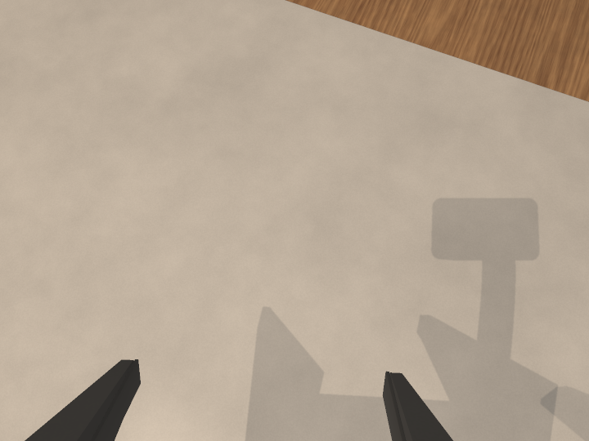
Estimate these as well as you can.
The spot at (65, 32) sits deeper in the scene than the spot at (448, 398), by 3 inches.
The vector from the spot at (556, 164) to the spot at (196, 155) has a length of 9 inches.
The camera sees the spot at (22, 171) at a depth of 12 inches.
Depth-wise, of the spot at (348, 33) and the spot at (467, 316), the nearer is the spot at (467, 316).
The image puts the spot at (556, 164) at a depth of 11 inches.
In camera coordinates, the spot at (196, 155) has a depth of 12 inches.
